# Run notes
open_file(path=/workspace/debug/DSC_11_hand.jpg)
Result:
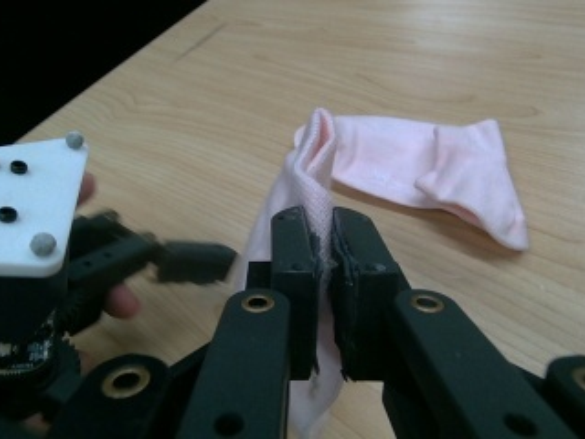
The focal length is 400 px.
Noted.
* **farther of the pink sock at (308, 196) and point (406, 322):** The pink sock at (308, 196)
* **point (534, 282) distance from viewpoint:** 194 mm
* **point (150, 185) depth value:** 307 mm
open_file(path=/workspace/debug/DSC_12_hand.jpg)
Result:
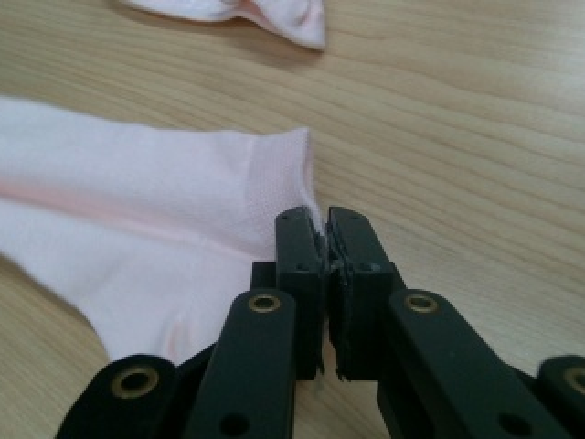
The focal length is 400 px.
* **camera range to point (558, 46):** 155 mm
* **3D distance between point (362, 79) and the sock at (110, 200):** 109 mm
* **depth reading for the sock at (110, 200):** 137 mm
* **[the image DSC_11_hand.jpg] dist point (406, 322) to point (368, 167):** 207 mm
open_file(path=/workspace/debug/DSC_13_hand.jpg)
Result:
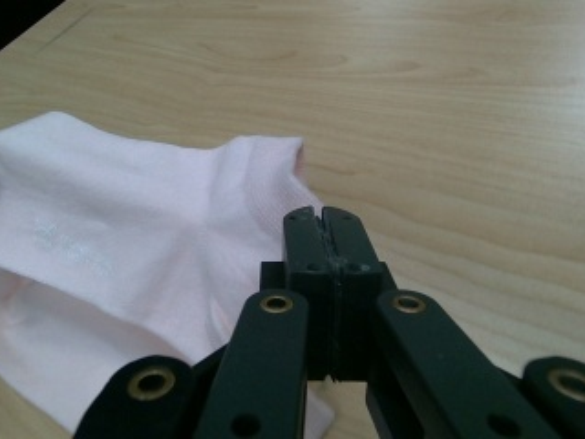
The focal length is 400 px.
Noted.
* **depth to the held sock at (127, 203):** 136 mm
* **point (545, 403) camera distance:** 53 mm
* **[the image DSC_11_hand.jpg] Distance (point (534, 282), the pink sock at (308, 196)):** 152 mm
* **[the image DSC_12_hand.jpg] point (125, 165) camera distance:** 143 mm
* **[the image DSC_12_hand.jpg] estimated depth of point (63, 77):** 204 mm
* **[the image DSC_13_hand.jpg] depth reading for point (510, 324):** 150 mm
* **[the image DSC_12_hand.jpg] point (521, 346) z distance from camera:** 107 mm
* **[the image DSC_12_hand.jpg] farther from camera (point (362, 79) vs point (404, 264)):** Point (362, 79)
